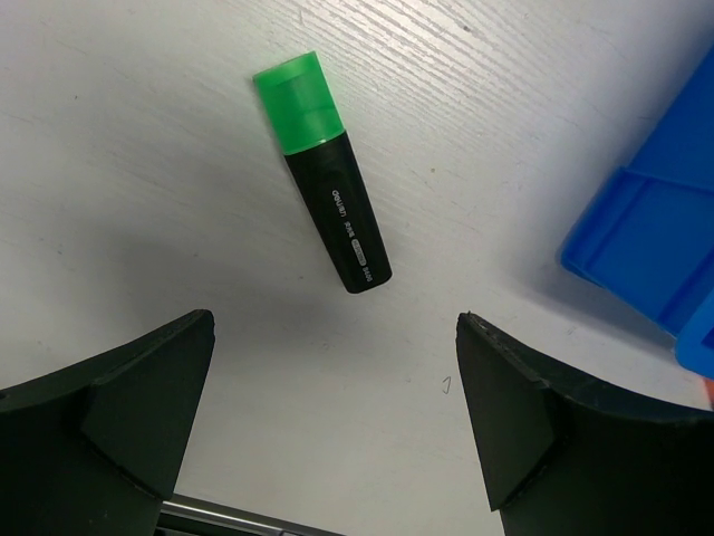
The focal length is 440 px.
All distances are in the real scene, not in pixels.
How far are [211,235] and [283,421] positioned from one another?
11.9cm

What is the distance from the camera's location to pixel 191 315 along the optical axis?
14.0 cm

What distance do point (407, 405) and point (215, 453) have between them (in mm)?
117

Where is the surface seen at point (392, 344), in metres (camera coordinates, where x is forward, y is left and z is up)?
(0.240, -0.024, -0.039)

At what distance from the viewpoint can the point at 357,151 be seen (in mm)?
194

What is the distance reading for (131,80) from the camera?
17.1cm

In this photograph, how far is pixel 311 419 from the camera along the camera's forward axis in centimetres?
25.5

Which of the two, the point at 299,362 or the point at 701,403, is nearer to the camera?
the point at 299,362

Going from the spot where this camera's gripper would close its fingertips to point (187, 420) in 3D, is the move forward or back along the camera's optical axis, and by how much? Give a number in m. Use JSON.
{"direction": "back", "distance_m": 0.020}

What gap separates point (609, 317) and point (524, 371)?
197mm

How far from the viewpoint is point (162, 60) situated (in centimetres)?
16.9

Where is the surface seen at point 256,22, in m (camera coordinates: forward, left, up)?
(0.168, 0.036, 0.096)

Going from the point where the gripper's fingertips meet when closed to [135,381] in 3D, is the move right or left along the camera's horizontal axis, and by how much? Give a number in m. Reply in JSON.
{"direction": "left", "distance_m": 0.043}

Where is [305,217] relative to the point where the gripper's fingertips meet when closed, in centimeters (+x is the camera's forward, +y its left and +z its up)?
(5.4, 1.5, 4.2)

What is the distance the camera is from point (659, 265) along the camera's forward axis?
0.571 feet

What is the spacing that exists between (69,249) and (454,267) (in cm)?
18.2

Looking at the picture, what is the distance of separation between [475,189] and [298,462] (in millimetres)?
191

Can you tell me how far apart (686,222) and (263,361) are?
0.656 ft

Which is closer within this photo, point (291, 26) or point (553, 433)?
point (553, 433)

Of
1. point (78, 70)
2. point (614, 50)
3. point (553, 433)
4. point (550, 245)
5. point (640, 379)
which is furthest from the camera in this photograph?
point (640, 379)

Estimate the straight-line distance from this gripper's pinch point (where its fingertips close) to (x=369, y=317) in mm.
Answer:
83

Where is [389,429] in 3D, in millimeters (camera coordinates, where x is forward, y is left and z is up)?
(266, -25, -96)

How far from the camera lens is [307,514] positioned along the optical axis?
289 millimetres

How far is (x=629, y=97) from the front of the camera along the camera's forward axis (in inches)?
7.83

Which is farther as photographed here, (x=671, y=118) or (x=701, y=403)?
(x=701, y=403)

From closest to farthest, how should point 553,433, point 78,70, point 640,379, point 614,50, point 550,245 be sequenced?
point 553,433
point 78,70
point 614,50
point 550,245
point 640,379

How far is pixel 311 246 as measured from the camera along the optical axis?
210mm
